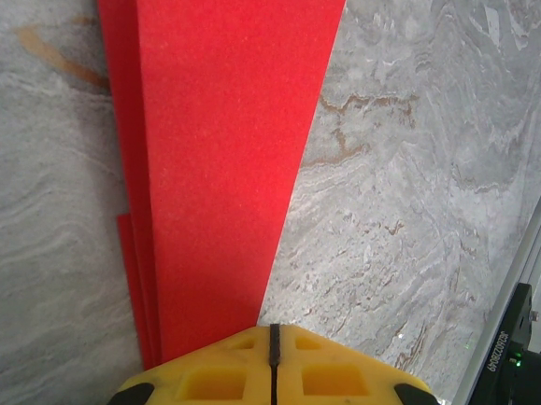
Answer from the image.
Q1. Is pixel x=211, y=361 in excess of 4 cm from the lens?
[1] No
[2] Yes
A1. 2

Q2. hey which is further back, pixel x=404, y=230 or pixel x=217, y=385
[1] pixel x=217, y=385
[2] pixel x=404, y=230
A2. 2

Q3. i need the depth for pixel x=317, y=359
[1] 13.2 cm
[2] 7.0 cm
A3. 2

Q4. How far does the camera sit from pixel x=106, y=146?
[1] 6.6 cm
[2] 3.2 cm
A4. 1

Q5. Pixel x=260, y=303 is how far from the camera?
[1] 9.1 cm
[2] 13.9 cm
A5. 1

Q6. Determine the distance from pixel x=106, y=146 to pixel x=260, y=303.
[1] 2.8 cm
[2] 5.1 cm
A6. 2

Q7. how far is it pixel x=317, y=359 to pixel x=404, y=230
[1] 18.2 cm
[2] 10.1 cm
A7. 2

